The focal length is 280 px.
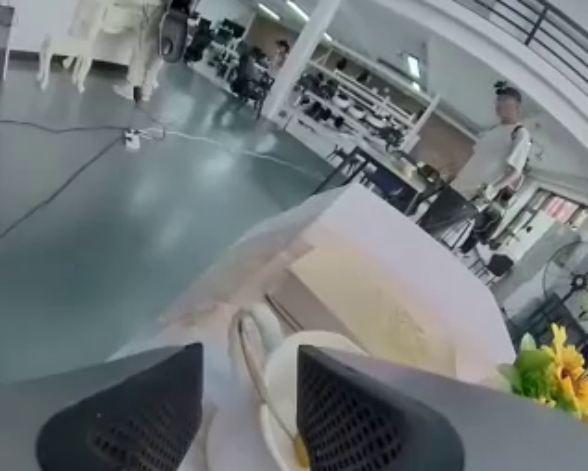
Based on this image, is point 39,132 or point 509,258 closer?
point 39,132

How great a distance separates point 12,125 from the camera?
3.600ft

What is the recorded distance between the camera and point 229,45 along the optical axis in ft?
15.14

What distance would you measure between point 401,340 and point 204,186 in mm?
1766

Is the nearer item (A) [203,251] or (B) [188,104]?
(A) [203,251]

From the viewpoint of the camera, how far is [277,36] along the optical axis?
4555 millimetres

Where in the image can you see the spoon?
[253, 364]

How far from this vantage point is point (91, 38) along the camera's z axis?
5.727 feet

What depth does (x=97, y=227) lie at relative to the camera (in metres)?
1.09

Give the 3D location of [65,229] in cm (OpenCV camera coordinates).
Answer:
(-98.6, -1.2, 97.7)

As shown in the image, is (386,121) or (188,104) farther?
(386,121)

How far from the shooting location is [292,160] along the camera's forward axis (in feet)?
10.82

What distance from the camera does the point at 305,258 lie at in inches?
11.34

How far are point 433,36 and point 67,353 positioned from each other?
451.0 centimetres

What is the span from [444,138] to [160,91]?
263.84 inches

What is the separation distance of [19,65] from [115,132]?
1411mm

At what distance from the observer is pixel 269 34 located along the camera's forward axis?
4572 millimetres

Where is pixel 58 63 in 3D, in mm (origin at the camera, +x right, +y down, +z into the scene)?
(-2355, -1737, 1917)
